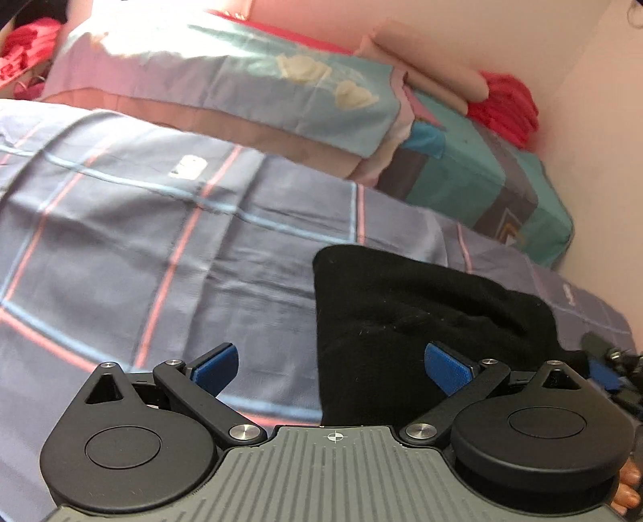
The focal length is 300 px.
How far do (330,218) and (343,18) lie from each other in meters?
1.082

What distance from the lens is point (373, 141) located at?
2.150 feet

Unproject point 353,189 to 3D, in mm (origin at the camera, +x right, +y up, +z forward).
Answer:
(25, 97, 336)

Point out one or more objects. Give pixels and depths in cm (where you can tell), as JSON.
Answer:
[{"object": "black pants", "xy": [422, 313]}, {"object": "smooth woven checked bedsheet", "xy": [141, 249], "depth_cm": 20.6}]

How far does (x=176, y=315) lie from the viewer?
0.635 ft

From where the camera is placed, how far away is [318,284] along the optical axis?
23.9cm

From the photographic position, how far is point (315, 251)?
0.867ft

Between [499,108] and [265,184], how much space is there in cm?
111.9

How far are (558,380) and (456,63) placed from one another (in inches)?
44.49

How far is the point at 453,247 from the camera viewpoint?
1.089ft

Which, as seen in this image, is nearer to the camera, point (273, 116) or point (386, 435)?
point (386, 435)

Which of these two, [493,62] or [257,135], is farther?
[493,62]

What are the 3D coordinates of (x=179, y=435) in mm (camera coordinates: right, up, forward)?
(-36, -39, 58)

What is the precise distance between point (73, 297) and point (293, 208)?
0.215 meters

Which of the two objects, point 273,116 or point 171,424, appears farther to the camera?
point 273,116

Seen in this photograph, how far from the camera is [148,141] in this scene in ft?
0.877

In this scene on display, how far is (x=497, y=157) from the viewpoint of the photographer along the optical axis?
2.574ft

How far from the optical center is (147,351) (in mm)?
173
